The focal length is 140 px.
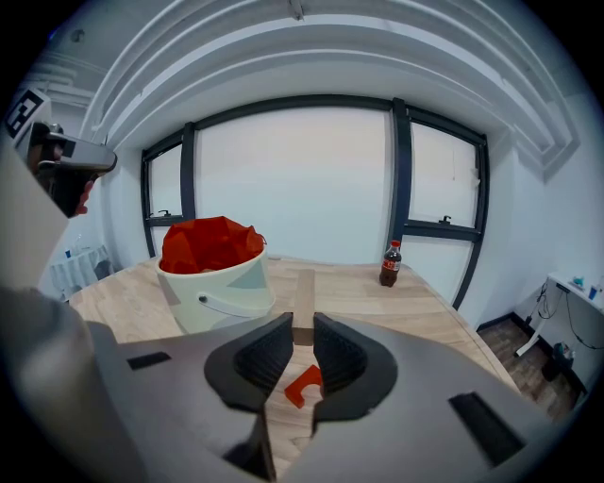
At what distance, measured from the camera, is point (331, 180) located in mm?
915

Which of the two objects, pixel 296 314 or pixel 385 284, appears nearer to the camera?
pixel 296 314

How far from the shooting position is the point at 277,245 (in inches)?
43.00

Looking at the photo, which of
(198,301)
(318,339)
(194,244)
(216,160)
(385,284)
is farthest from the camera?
(216,160)

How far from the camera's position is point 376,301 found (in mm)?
381

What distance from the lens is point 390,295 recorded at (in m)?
0.40

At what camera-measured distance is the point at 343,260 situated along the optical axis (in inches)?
41.32

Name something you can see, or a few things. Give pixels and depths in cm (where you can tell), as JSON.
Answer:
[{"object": "light bucket", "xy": [222, 289], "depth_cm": 14.6}, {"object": "thin wooden block", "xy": [302, 294]}, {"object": "cola bottle", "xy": [388, 265], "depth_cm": 43.1}, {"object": "red block", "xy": [304, 384]}]

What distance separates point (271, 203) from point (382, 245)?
0.88 meters

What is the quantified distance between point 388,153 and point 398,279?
858 millimetres

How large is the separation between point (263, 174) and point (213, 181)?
0.47 meters

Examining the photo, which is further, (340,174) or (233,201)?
(233,201)

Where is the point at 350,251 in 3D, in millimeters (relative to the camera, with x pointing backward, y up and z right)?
(-1023, -60, 345)

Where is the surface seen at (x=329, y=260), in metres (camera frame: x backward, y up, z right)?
(-1.065, -0.134, 0.197)

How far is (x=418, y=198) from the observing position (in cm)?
82.4

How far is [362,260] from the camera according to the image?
3.380ft

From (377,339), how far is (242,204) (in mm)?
1170

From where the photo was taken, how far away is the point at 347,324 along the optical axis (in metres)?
0.09
